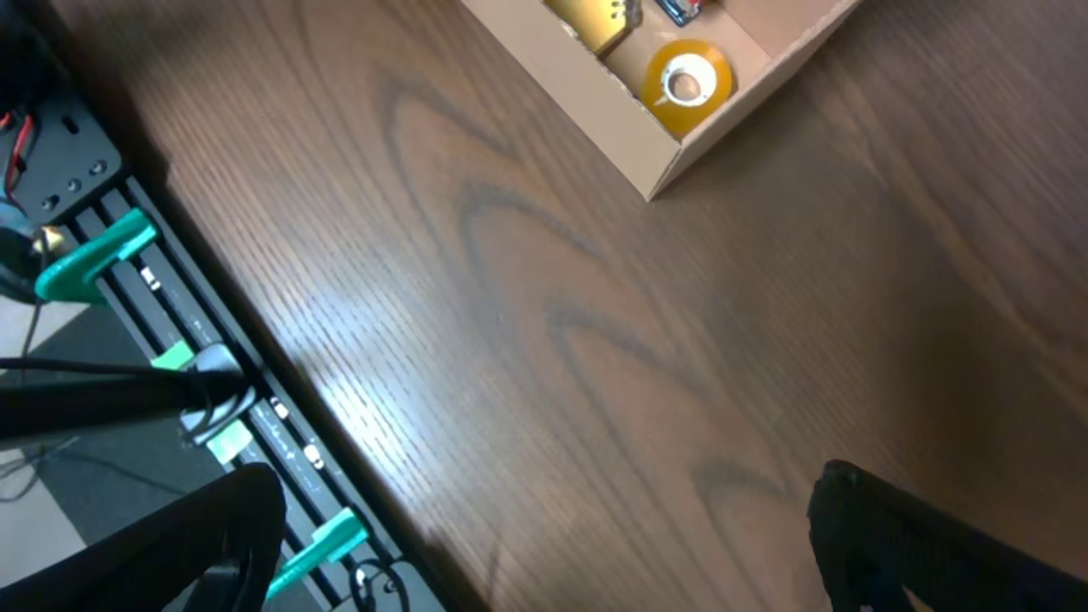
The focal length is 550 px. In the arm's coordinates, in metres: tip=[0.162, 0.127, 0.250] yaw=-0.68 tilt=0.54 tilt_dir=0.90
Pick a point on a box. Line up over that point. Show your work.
Box: pixel (769, 33)
Where the gripper would land: (545, 402)
Gap right in the image ≈ 0.151 m
Gap up in the image ≈ 0.246 m
Image right, in the arm's axes = (cos(yaw), sin(yaw)) = (cos(-0.68), sin(-0.68)) = (0.778, -0.629)
Image up, in the arm's axes = (-sin(yaw), cos(yaw)) = (0.629, 0.778)
Move = gap right * image right + gap up * image up = 0.151 * (0.778, -0.629) + 0.246 * (0.629, 0.778) = (0.272, 0.096) m
New position = tip + move = (0.162, 0.127) + (0.272, 0.096) = (0.434, 0.223) m
Length of the move = sqrt(0.272^2 + 0.096^2) = 0.288 m
Lined up before moving (within 0.02 m)? 0.288 >= 0.02, so no
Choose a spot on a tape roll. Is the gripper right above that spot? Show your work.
Tape roll: pixel (689, 70)
Where the gripper would land: (545, 402)
Gap right in the image ≈ 0.094 m
Gap up in the image ≈ 0.214 m
Image right, in the arm's axes = (cos(yaw), sin(yaw)) = (cos(-0.68), sin(-0.68)) = (0.778, -0.629)
Image up, in the arm's axes = (-sin(yaw), cos(yaw)) = (0.629, 0.778)
Move = gap right * image right + gap up * image up = 0.094 * (0.778, -0.629) + 0.214 * (0.629, 0.778) = (0.208, 0.107) m
New position = tip + move = (0.162, 0.127) + (0.208, 0.107) = (0.370, 0.234) m
Length of the move = sqrt(0.208^2 + 0.107^2) = 0.234 m
Lined up (within 0.02 m)? 0.234 >= 0.02, so no
